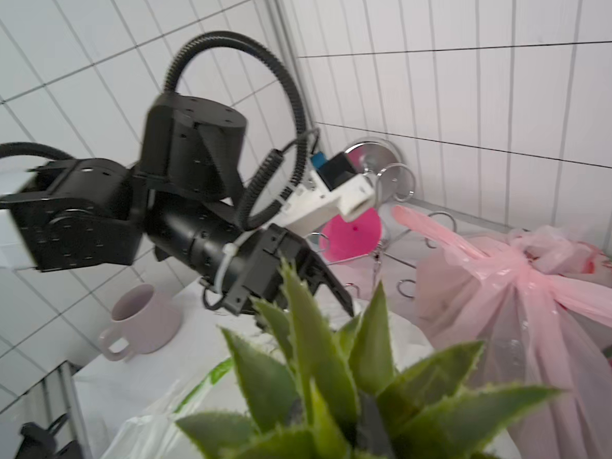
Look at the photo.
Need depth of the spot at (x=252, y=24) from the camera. 78.9 centimetres
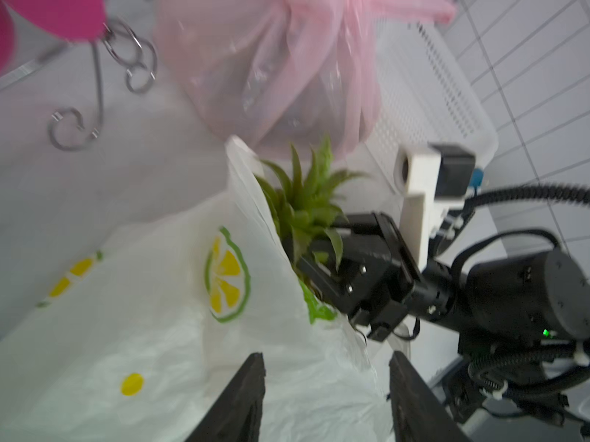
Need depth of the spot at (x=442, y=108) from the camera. 50.9 centimetres
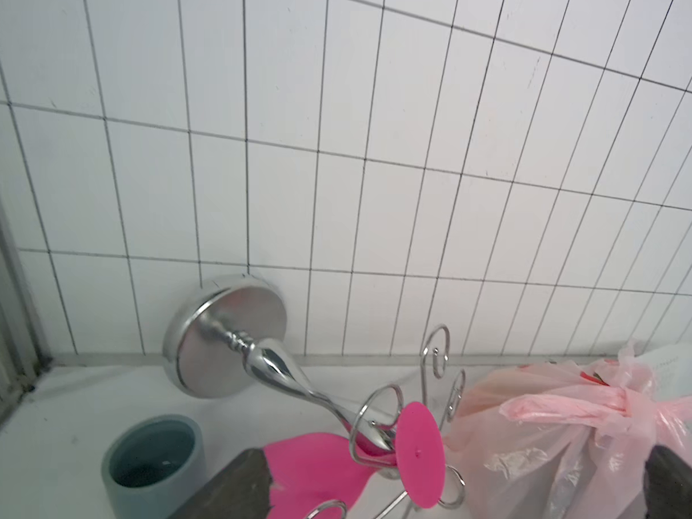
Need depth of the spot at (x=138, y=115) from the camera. 47.4 centimetres
